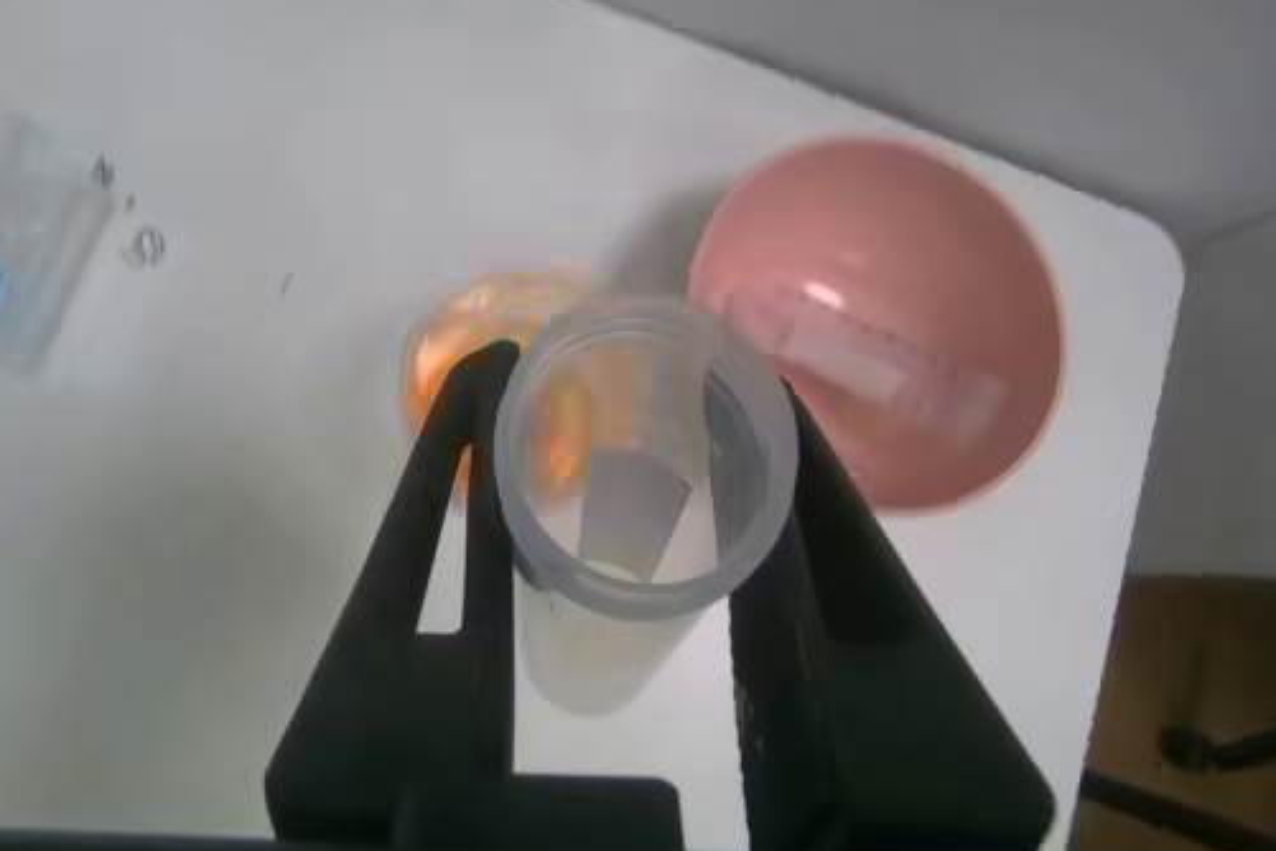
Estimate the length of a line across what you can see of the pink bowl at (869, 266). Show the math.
Real size ≈ 14.7 cm
Opposite edges: (769, 160), (1026, 454)
Apparent size = √((1026 - 769)² + (454 - 160)²) = 390 px
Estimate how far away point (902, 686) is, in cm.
7.4
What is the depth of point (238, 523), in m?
0.345
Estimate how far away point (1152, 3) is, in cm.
30.3
